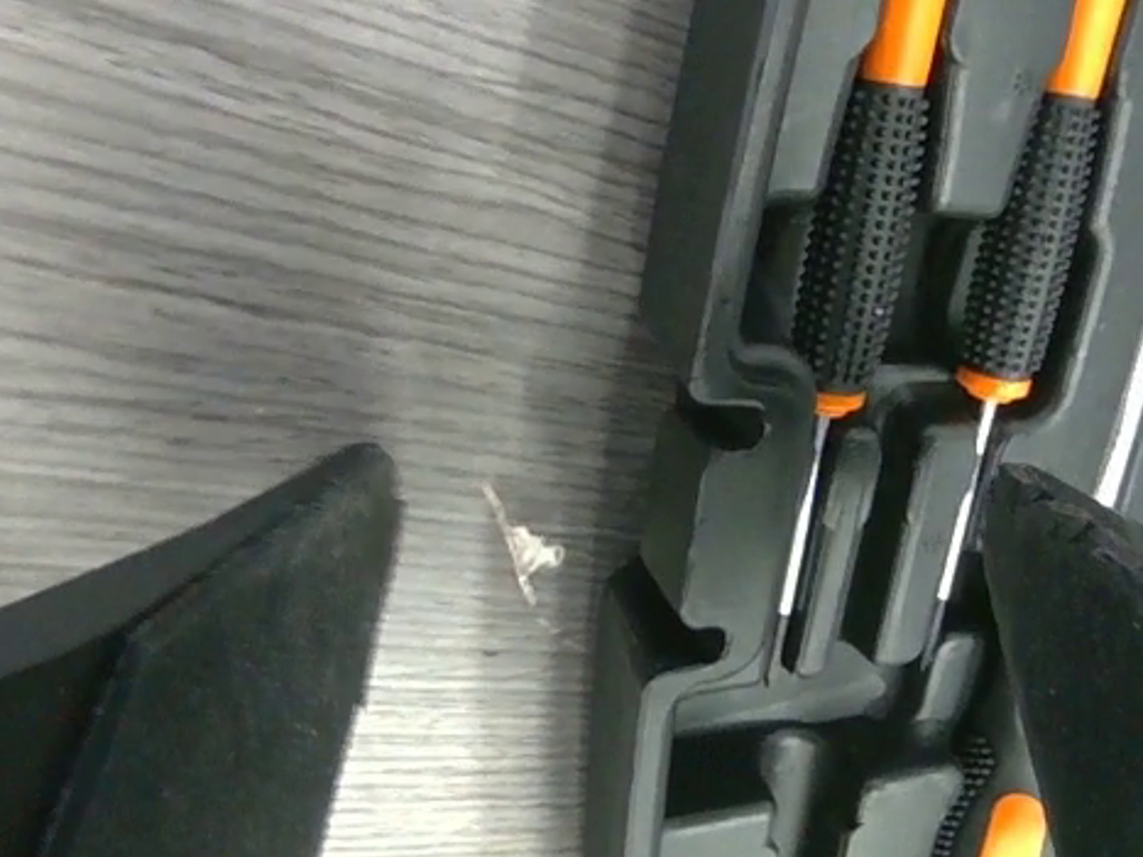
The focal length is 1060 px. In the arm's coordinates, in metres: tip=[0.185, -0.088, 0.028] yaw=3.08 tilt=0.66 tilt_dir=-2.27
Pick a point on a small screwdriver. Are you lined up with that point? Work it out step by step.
Small screwdriver: pixel (850, 280)
Where the gripper would land, going straight down: (679, 479)
Error right in the picture ≈ 0.023 m
Error up in the picture ≈ 0.027 m
Picture right, in the arm's axes = (cos(yaw), sin(yaw)) = (cos(3.08), sin(3.08)) = (-0.998, 0.062)
Picture up, in the arm's axes = (-sin(yaw), cos(yaw)) = (-0.062, -0.998)
Move = error right · picture right + error up · picture up = 0.023 · (-0.998, 0.062) + 0.027 · (-0.062, -0.998) = (-0.025, -0.026) m
New position = tip + move = (0.185, -0.088) + (-0.025, -0.026) = (0.160, -0.114) m
Distance to move = √((-0.025)² + (-0.026)²) = 0.036 m
Lined up (within 0.02 m)? 0.036 ≥ 0.02, so no
